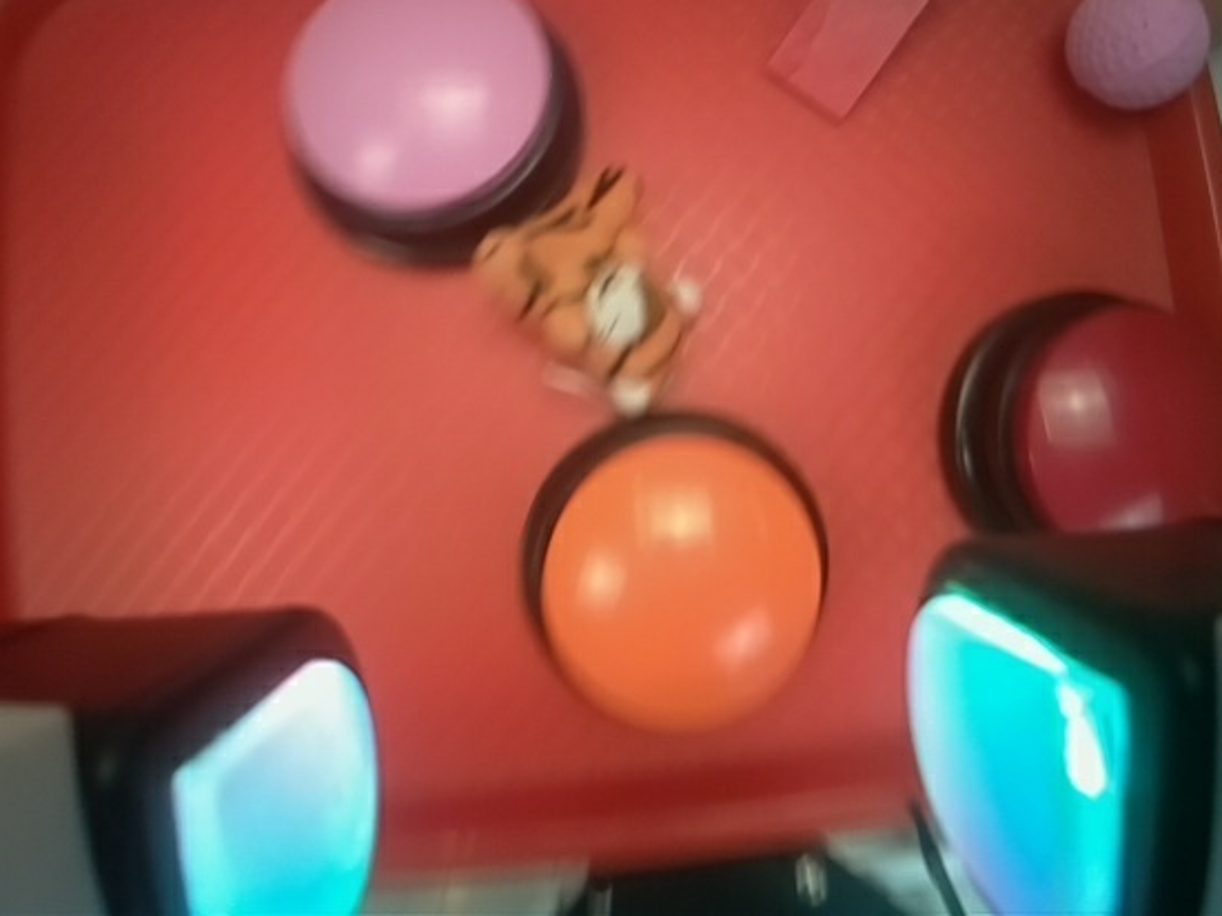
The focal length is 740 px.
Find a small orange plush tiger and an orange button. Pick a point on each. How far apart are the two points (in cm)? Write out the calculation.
Small orange plush tiger: pixel (566, 271), depth ≈ 19.2 cm
Orange button: pixel (679, 584), depth ≈ 17.8 cm
Difference across the image ≈ 8.4 cm
Depth difference = 19.2 − 17.8 = 1.4 cm
Distance = √(difference across the image² + depth difference²) = √(8.4² + 1.4²) = 8.5 cm
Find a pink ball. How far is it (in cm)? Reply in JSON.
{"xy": [1138, 34], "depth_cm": 20.4}
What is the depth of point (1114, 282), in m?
0.23
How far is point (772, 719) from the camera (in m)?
0.21
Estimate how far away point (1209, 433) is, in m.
0.20
